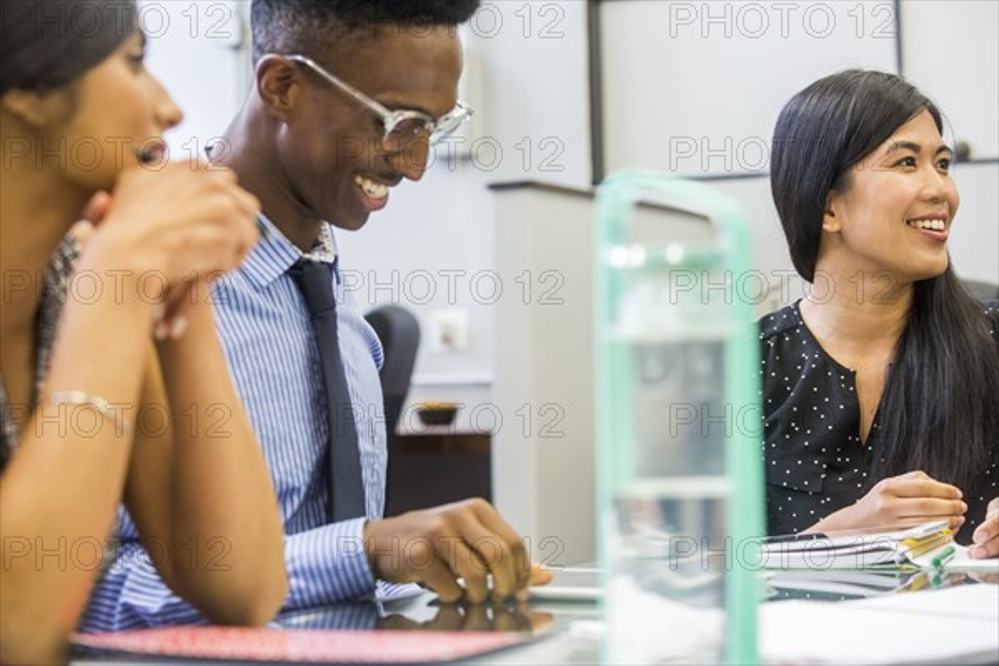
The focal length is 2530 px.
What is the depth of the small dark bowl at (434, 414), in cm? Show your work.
Edges: (415, 409), (458, 409)
Actual size ≈ 8.9 cm
Size in the image = 458 - 415 = 43 px
Depth = focal length × actual size / size in the image = 2530 × 8.9 / 43 = 523.7 cm
